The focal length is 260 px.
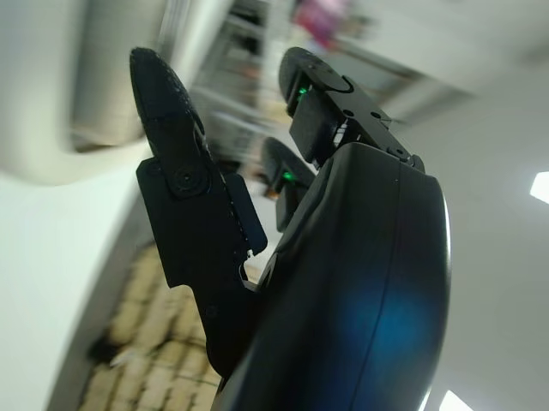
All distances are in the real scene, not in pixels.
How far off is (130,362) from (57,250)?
323.2 cm

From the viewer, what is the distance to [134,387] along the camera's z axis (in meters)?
2.836

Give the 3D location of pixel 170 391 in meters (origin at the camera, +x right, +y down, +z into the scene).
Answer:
(-1.060, 2.133, 2.849)

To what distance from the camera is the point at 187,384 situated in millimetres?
2866

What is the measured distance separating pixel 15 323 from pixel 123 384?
10.956ft

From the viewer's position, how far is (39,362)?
456 mm

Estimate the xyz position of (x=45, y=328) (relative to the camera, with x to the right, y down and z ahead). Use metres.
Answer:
(-0.384, 0.222, 0.439)

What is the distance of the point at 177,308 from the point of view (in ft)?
10.323

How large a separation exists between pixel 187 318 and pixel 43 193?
3.365m

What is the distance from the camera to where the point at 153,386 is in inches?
112.00

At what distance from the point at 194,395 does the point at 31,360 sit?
122.38 inches

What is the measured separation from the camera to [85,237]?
1.501 feet

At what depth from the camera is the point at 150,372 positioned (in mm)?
2855

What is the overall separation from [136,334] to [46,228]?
3134mm

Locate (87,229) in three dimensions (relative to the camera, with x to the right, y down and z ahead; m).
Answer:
(-0.314, 0.050, 0.455)

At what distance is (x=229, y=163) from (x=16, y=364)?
15.176 feet

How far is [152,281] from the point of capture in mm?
2949

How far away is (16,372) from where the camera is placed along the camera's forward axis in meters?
0.397
